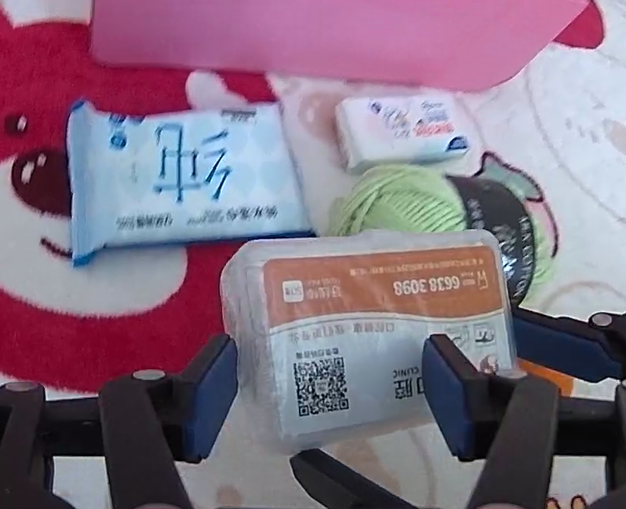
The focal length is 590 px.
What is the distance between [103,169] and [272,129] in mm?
98

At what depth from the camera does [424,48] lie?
13.27 inches

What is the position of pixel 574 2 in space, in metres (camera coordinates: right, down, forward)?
(0.159, -0.150, 0.306)

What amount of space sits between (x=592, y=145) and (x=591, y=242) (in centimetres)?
9.2

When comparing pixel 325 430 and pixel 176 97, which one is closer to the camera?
pixel 325 430

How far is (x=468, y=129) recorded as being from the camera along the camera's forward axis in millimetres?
382

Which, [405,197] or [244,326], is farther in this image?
[405,197]

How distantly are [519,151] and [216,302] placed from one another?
24.0 centimetres

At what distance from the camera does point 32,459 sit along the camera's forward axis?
76 mm

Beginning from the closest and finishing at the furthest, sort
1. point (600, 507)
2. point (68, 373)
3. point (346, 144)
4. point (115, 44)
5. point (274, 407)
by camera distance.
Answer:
point (600, 507), point (274, 407), point (68, 373), point (115, 44), point (346, 144)

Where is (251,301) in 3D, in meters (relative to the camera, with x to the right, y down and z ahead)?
(-0.015, 0.011, 0.139)

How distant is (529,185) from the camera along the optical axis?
1.245 ft

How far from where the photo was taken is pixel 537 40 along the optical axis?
13.43 inches

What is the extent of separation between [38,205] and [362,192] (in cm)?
15.7

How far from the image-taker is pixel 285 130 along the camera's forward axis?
13.08 inches

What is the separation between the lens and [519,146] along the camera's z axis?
0.391 metres

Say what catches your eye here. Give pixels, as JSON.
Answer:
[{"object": "clear floss case", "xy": [368, 326]}]

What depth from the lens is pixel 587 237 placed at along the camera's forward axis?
0.380 m
